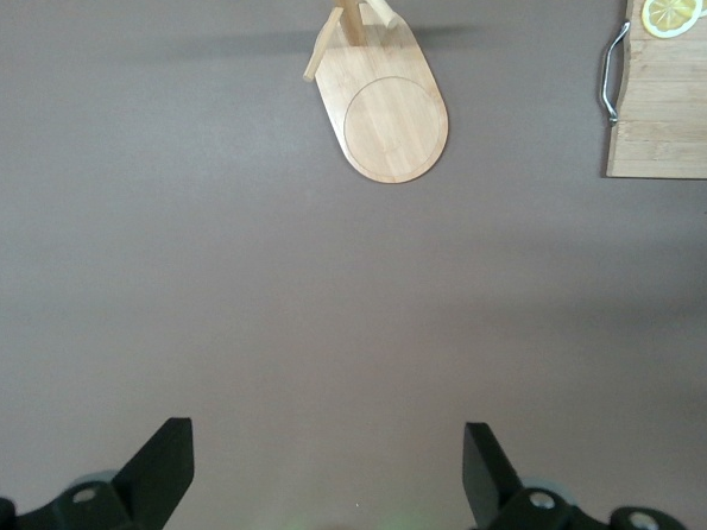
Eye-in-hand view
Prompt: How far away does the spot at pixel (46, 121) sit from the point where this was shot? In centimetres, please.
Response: 61.9cm

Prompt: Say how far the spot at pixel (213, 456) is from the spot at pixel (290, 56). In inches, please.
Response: 22.7in

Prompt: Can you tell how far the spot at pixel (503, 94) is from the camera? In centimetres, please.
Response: 56.6cm

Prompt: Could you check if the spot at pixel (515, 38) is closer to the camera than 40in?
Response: yep

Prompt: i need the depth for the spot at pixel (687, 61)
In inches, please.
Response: 20.7in

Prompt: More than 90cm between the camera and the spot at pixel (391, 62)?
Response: nope

